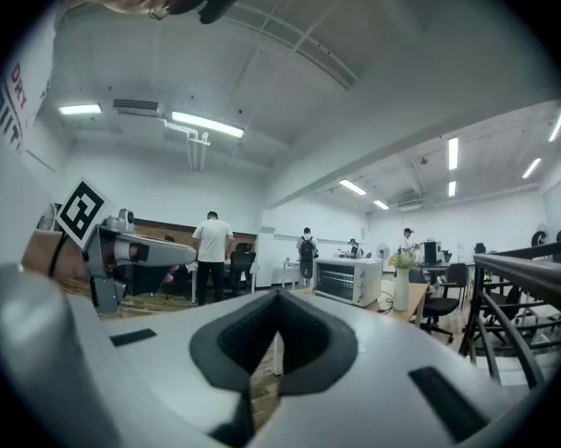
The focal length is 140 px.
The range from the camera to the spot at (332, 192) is 463 cm.
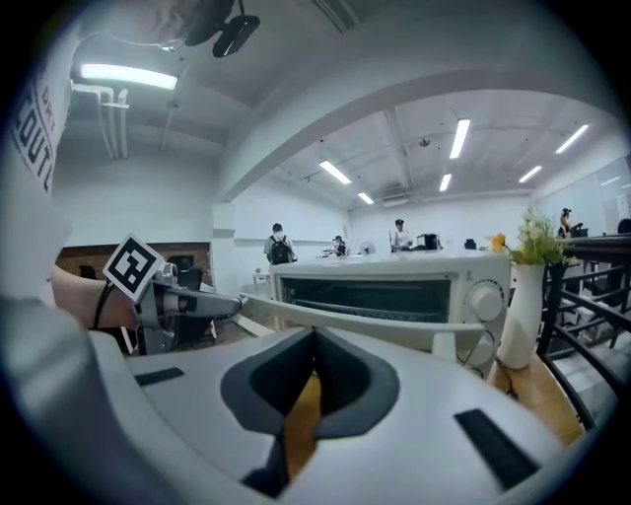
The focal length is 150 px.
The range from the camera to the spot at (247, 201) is 292 cm.
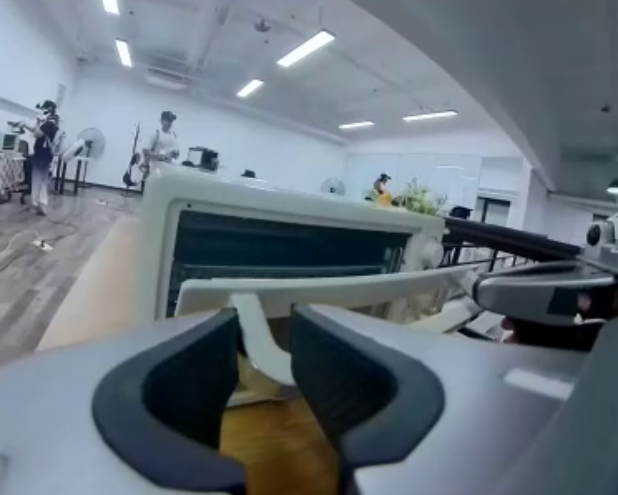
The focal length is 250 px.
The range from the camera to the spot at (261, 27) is 220 cm.
